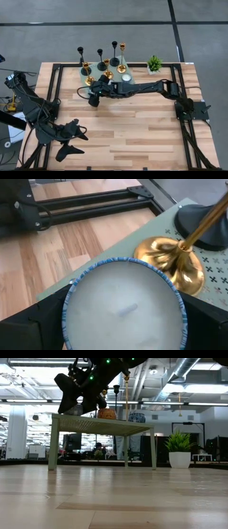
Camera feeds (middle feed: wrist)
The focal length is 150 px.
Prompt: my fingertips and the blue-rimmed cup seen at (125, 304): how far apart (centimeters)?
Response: 2.9cm

